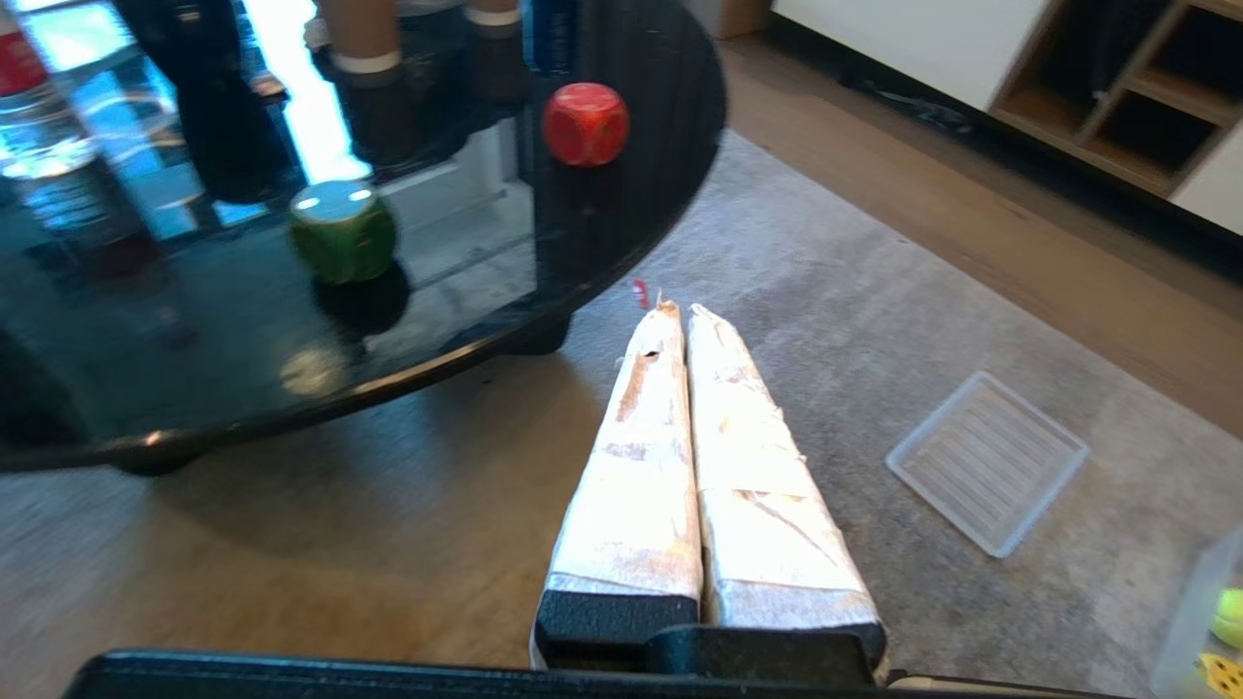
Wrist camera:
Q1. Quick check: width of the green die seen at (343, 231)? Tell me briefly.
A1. About 6 cm, judging by the image.

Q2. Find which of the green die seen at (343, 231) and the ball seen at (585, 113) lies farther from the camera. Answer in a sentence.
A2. That's the ball.

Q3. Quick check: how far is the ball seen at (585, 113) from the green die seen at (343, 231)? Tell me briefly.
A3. Best guess: 20 cm.

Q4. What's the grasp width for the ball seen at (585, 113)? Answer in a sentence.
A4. It measures about 7 cm.

